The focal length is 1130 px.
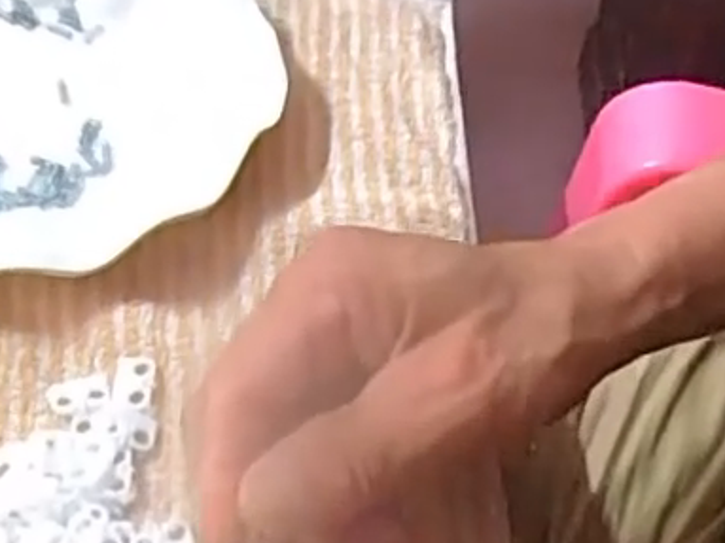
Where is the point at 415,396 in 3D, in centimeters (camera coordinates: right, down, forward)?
(1.3, 3.0, 28.0)

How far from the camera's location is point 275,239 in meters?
0.396

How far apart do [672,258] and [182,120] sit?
0.193 metres

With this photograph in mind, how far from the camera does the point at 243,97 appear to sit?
16.11 inches

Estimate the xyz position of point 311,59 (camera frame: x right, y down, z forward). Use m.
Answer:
(-0.021, -0.086, 0.452)

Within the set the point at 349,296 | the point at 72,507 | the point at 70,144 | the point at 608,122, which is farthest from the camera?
the point at 608,122

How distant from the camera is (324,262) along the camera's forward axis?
0.951 feet

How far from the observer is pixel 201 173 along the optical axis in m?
0.392

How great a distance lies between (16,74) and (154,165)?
3.11 inches

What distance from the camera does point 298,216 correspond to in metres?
0.400

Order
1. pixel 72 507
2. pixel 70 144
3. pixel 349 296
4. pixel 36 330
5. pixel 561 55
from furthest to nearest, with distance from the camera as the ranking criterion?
pixel 561 55 > pixel 70 144 > pixel 36 330 > pixel 72 507 > pixel 349 296

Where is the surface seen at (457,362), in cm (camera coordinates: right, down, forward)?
(2.3, 2.2, 28.0)

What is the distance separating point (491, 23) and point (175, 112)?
947 mm

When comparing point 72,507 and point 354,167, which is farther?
point 354,167

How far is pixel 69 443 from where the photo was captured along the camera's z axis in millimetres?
345

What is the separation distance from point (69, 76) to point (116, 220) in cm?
8.0

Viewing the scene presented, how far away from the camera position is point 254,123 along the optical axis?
1.309 feet

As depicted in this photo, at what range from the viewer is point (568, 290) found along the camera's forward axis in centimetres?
29.0

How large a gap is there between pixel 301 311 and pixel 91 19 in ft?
0.715

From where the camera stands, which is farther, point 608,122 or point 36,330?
point 608,122

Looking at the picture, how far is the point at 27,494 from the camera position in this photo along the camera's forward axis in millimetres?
334

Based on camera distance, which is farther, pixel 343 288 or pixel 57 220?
pixel 57 220
